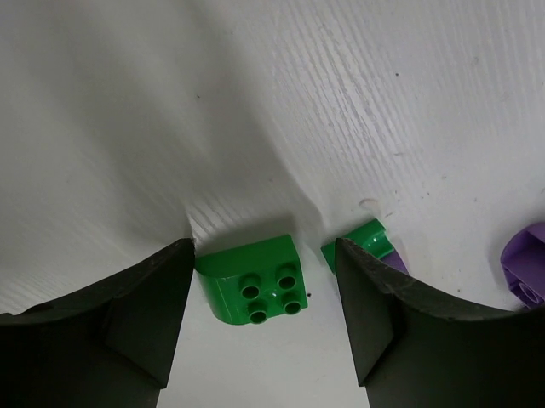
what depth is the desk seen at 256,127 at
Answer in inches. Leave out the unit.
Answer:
5.1
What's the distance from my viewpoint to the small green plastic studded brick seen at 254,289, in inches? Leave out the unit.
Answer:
5.6
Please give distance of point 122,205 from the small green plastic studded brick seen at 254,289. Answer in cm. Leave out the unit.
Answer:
6.4
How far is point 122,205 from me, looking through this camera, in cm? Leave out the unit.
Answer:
13.4
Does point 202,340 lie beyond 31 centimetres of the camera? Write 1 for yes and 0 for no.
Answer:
0
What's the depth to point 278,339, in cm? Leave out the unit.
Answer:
19.3
